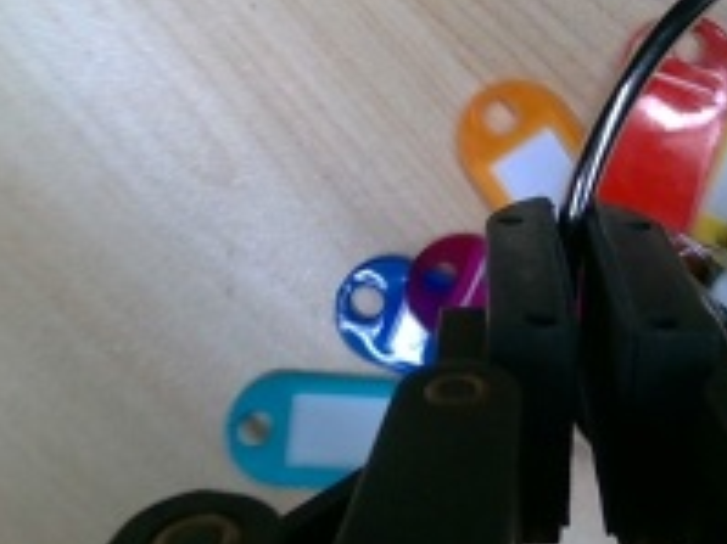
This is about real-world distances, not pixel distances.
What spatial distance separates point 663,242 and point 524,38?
62 millimetres

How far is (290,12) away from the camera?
0.149 metres

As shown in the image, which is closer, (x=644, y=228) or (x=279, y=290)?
(x=644, y=228)

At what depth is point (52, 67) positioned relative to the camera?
158 mm

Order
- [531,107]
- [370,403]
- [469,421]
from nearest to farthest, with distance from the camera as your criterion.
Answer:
[469,421] → [531,107] → [370,403]

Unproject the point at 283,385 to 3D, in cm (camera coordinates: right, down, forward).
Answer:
(-1.5, 2.3, 16.5)

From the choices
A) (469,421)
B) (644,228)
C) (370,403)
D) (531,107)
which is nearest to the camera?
(469,421)

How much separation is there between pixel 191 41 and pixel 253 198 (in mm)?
31

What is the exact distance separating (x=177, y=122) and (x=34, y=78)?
0.027 metres

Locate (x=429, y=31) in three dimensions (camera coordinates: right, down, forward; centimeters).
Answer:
(1.2, -4.5, 14.6)

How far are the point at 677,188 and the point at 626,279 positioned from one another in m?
0.065

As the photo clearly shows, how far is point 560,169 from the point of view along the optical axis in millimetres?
143

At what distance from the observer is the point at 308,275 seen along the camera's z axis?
16.0cm

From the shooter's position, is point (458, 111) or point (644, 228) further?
point (458, 111)

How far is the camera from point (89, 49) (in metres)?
0.156

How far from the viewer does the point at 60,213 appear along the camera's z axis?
0.165 m

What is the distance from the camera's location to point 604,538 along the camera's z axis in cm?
16.4

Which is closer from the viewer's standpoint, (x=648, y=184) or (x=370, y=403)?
(x=648, y=184)

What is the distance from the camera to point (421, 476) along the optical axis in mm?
63

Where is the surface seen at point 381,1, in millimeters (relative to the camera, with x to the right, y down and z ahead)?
(4, -50, 146)

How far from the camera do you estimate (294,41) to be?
150 mm

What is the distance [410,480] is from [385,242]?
0.096 meters
